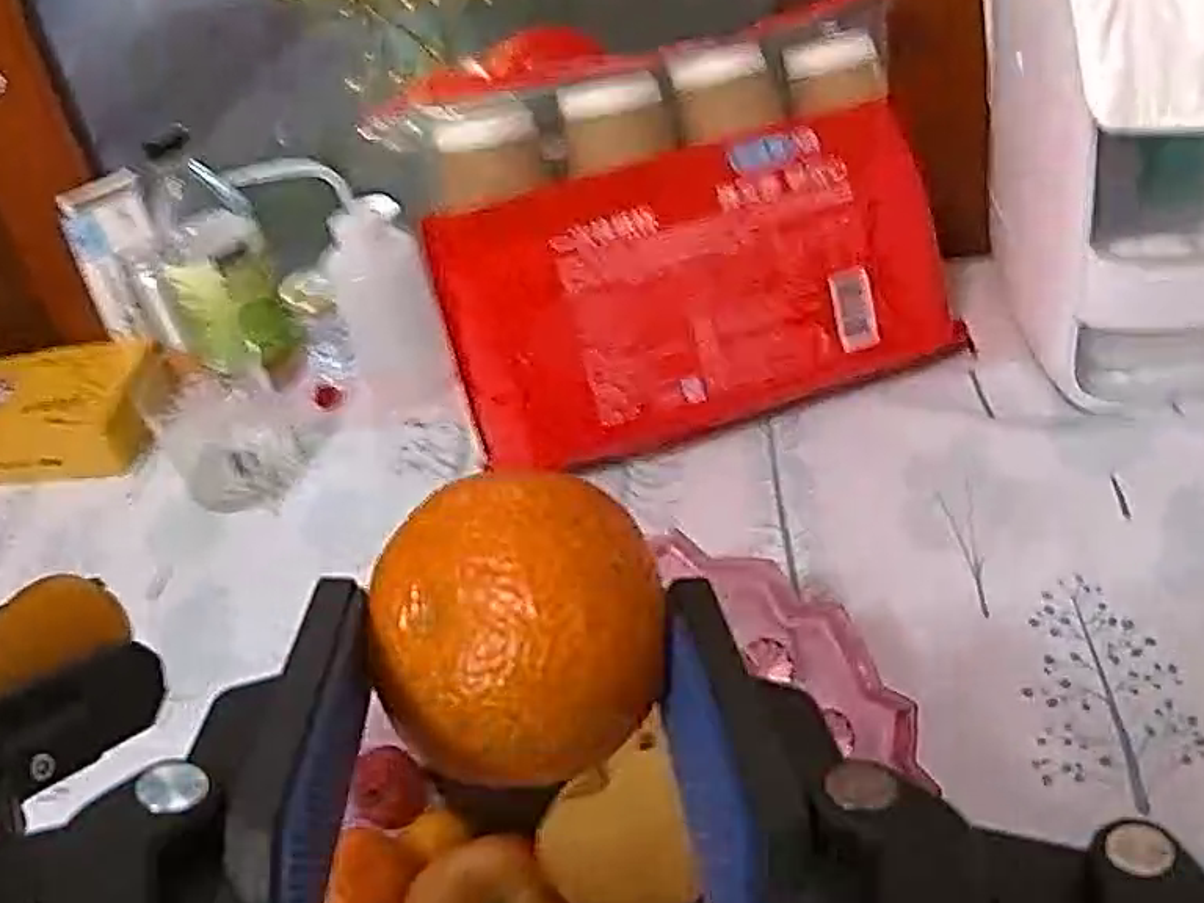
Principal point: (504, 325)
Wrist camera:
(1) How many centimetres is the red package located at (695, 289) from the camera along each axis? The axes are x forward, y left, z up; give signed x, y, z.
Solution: (49.7, -9.7, 3.4)
